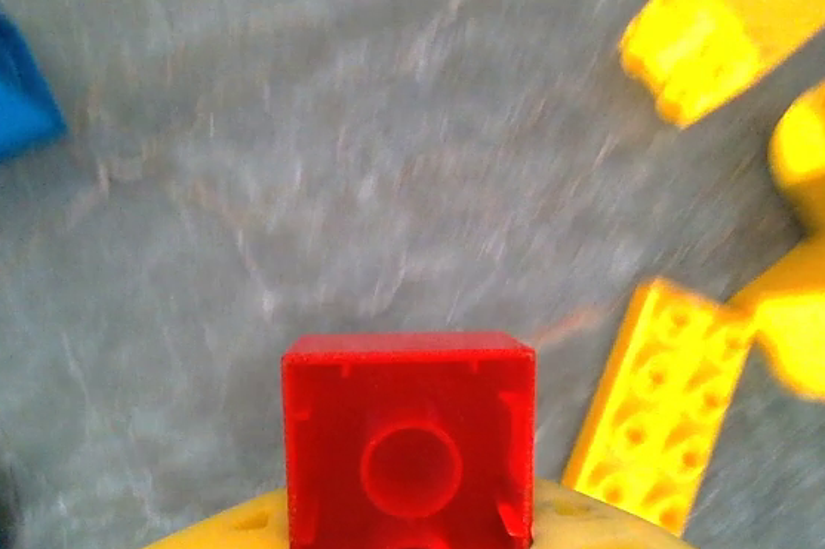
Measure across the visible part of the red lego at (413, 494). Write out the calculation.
Physical span ~ 2.9 cm
Opposite edges: (289, 494), (530, 494)
Span in pixels = 530 - 289 = 241 px
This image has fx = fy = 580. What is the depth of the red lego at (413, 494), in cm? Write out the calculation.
Depth = focal length * physical span / span in pixels = 580 * 2.9 / 241 = 7.0 cm
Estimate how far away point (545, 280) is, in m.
0.160
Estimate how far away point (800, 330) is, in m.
0.143
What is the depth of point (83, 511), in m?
0.144
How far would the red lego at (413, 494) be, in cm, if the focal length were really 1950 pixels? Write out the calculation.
Depth = focal length * physical span / span in pixels = 1950 * 2.9 / 241 = 23.5 cm
